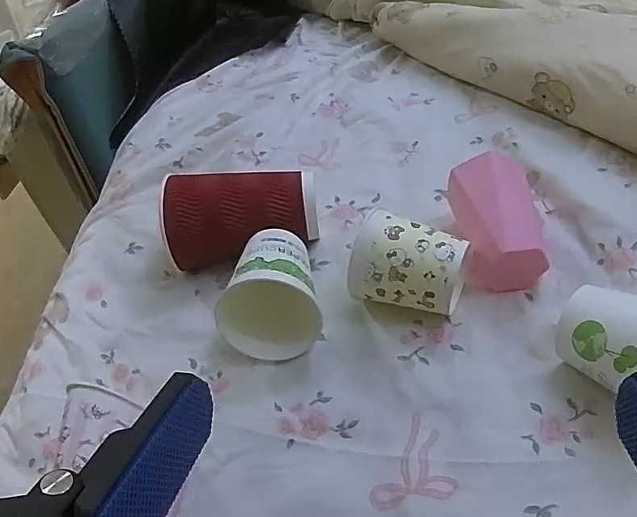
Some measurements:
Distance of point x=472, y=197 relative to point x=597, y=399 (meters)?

Straight line: 0.172 meters.

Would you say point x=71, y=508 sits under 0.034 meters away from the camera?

No.

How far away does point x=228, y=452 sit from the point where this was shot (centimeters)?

About 30.6 centimeters.

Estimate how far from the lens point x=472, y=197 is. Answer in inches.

Depth: 13.9 inches.

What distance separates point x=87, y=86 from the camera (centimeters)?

I'd estimate 57.4 centimeters.

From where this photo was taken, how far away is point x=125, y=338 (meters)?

That's 0.402 meters.

